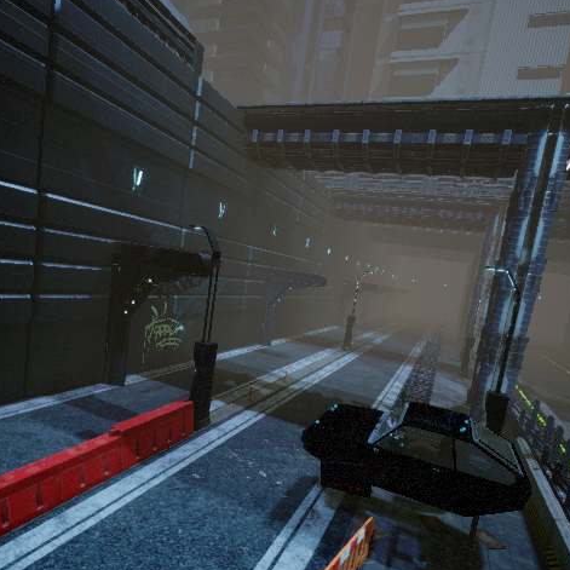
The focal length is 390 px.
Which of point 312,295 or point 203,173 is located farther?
point 312,295

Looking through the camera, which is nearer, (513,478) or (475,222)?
(513,478)

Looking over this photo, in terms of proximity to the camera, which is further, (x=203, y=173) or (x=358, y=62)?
(x=358, y=62)

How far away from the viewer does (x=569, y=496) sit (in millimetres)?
7698

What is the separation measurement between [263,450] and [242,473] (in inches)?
53.7

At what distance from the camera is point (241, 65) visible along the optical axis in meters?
46.8

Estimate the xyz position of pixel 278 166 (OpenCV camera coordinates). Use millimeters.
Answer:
(-307, -6071, 20950)

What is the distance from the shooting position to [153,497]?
727cm

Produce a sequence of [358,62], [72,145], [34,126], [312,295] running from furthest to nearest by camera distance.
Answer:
[358,62] > [312,295] > [72,145] > [34,126]

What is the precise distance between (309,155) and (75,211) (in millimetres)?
10710

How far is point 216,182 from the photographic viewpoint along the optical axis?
713 inches

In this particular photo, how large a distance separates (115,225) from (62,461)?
8.38 meters

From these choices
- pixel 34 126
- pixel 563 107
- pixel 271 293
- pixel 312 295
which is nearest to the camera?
pixel 34 126

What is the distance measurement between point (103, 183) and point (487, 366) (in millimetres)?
15363

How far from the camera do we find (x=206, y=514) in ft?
22.9

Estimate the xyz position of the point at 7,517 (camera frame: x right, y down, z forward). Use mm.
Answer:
(-4431, 3725, 5854)

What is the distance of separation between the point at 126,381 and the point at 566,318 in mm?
86573

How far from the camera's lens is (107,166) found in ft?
42.3

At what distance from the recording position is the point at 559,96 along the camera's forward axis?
45.8 ft

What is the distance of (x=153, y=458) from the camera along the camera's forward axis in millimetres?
8811

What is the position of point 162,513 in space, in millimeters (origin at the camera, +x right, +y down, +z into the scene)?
(-2281, 4282, 6837)

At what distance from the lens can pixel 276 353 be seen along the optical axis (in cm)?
2245

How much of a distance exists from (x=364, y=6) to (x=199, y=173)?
243 ft
